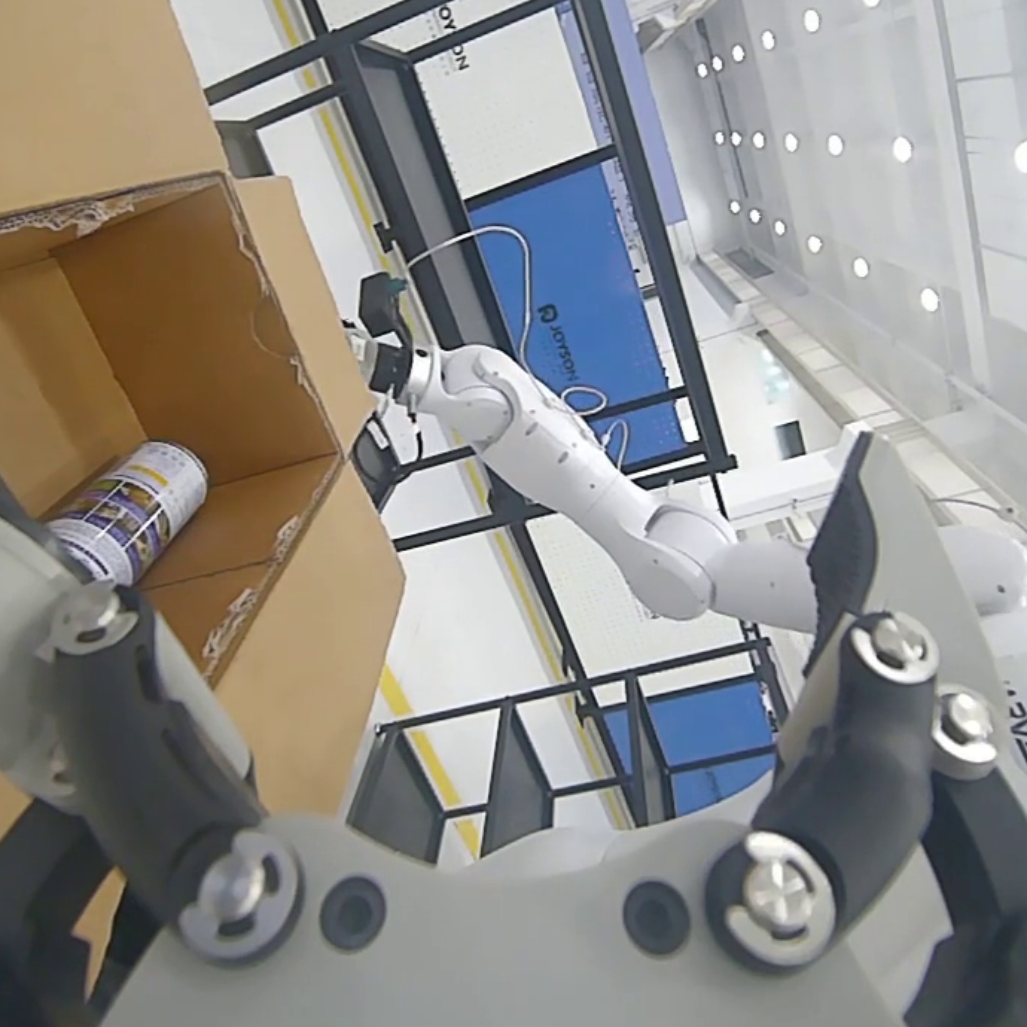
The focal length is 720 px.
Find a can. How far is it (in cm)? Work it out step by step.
Location: (130, 511)
Edge pixels: (103, 473), (168, 543)
Span in pixels = √((168 - 103)² + (543 - 473)²) = 96 px
Physical span ≈ 6.3 cm
Depth = focal length × physical span / span in pixels = 720 × 6.3 / 96 = 47.2 cm
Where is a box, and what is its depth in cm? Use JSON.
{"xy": [57, 282], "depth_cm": 52.0}
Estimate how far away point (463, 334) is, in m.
1.13
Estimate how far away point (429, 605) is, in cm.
279.4
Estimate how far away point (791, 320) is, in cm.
641.0
